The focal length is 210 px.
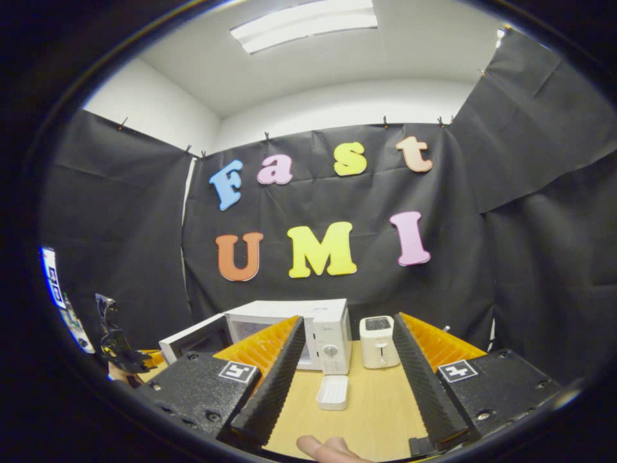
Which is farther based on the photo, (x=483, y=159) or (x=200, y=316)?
(x=200, y=316)

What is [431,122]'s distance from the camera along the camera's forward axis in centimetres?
105.9

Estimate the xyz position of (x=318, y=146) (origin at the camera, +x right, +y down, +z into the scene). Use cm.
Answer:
(4.7, -62.2, 122.2)

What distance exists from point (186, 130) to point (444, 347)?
233.3cm

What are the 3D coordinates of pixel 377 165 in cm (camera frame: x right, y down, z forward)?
(38.8, -43.8, 108.5)

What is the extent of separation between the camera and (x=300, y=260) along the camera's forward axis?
1067 mm

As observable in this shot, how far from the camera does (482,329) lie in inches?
26.48

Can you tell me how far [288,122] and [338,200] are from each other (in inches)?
39.47

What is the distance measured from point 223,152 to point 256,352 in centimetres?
157.2

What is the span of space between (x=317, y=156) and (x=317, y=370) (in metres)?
1.247

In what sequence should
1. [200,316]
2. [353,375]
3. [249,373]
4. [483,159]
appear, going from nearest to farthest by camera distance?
[249,373], [353,375], [483,159], [200,316]

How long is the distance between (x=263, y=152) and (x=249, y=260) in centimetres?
81.2

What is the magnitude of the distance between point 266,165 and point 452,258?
1.259m

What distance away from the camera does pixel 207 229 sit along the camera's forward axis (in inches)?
46.41

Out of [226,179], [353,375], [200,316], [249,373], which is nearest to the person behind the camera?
[249,373]

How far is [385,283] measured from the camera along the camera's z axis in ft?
3.010

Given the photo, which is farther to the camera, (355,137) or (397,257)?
(355,137)

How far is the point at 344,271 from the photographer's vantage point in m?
0.993

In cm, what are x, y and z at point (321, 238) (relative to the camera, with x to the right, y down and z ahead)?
(6.5, 4.4, 108.1)

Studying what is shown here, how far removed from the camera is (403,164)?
3.392 feet

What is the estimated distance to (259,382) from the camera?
0.068 metres

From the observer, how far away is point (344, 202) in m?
1.094
